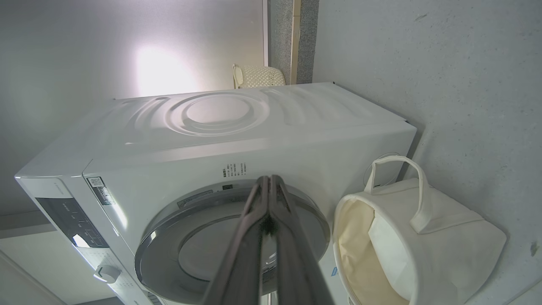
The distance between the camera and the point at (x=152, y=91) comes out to 115.7 centimetres.
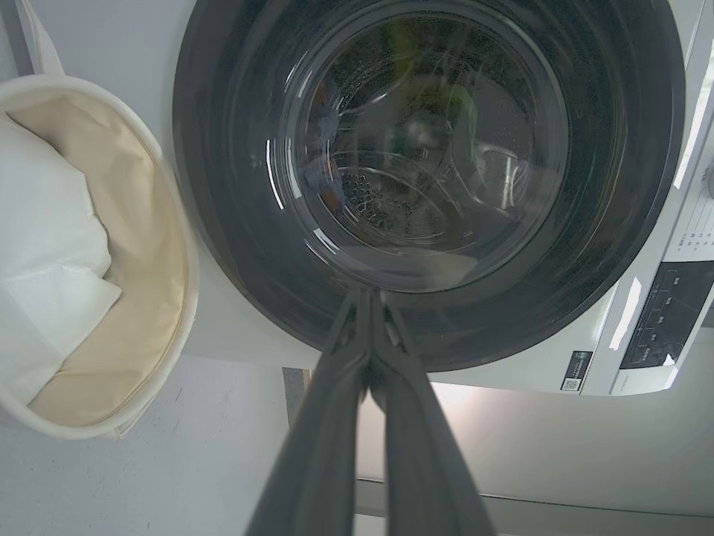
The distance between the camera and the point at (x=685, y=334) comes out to 40.7 centimetres.
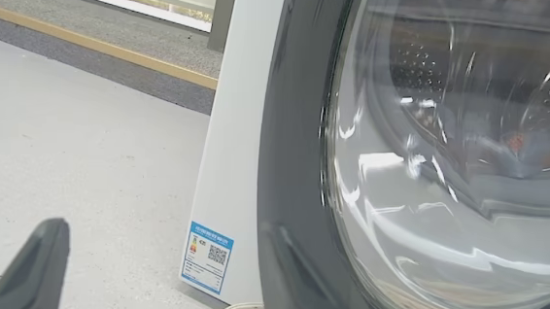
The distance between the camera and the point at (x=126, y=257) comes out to 76.4 centimetres.
